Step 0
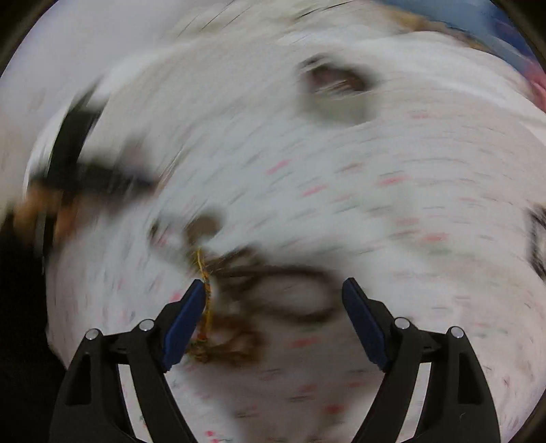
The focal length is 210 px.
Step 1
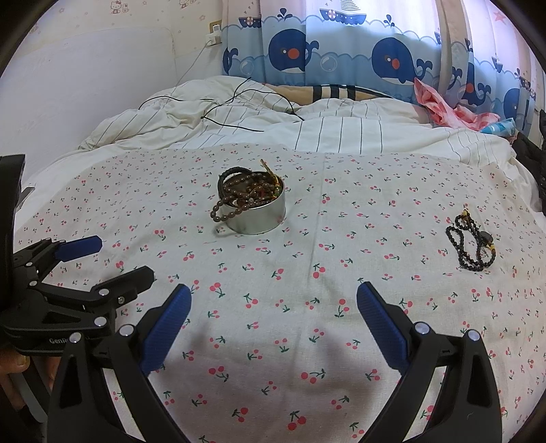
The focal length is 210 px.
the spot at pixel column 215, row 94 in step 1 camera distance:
72.5 cm
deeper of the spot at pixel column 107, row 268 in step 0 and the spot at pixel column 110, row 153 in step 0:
the spot at pixel column 110, row 153 in step 0
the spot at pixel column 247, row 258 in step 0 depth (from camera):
16.0 cm
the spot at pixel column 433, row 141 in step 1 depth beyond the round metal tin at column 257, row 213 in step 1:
14.6 cm
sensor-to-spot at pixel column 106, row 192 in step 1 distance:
38.5 cm
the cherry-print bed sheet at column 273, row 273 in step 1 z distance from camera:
22.5 cm
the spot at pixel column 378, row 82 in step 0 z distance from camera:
25.0 cm
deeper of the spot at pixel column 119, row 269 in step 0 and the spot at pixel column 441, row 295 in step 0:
the spot at pixel column 119, row 269 in step 0
